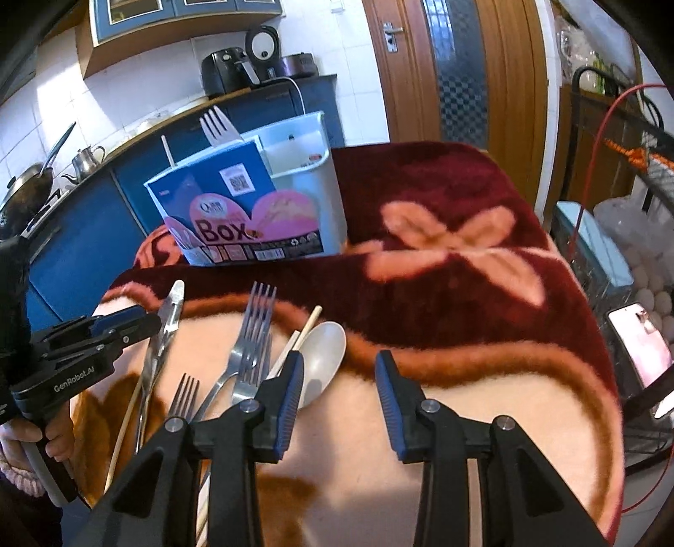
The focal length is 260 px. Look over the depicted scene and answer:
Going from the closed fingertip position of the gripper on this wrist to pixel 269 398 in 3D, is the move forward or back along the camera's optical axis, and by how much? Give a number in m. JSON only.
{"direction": "back", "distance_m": 0.045}

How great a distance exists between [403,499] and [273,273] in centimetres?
19.0

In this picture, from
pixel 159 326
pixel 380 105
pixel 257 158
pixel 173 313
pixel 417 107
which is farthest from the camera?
pixel 380 105

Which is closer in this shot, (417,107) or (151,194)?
(151,194)

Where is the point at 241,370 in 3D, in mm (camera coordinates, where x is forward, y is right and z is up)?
(153, -62, -51)

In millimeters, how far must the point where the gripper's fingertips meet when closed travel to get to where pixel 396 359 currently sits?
34

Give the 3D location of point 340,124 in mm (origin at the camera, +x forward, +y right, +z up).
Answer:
(1305, 14, 995)

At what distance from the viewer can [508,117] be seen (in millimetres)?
827

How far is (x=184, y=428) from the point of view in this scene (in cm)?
6.2

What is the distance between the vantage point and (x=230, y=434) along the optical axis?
6.2 centimetres

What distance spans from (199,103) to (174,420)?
1.238m

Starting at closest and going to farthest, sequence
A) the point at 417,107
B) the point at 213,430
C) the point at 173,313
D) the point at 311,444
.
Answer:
the point at 213,430 → the point at 311,444 → the point at 173,313 → the point at 417,107

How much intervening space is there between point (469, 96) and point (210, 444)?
4.753 ft

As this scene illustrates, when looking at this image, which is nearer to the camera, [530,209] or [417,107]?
[530,209]

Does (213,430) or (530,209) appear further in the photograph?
(530,209)

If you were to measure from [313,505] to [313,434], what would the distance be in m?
0.040

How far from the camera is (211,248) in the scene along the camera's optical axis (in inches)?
8.79

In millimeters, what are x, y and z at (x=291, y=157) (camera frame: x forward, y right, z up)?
(216, -43, 127)

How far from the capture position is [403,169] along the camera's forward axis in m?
0.318

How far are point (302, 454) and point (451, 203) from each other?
25.8cm

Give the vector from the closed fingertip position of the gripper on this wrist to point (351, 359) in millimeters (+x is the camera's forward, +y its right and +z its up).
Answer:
(18, 7, -3)

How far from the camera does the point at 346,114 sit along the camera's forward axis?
1.257 meters

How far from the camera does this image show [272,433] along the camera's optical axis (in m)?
0.069

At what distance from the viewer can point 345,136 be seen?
1.382 m

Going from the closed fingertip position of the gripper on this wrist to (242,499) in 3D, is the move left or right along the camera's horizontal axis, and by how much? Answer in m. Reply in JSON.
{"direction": "left", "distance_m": 0.023}

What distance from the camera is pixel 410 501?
3.42 inches

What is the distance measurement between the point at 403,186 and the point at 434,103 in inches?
45.55
